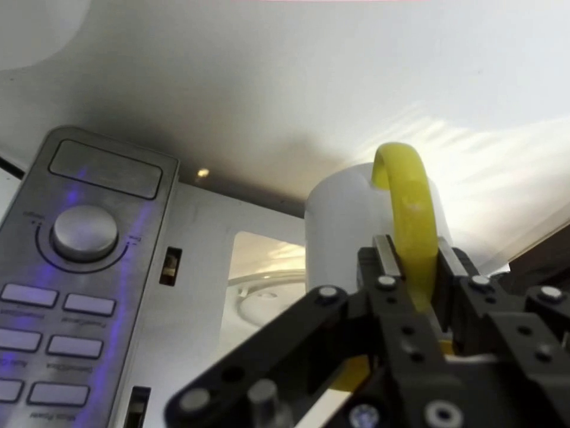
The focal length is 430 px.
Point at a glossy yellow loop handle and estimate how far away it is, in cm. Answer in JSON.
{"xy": [399, 176], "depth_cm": 17.1}
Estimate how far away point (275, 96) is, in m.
0.271
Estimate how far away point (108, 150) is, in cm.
27.0
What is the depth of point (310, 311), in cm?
11.2
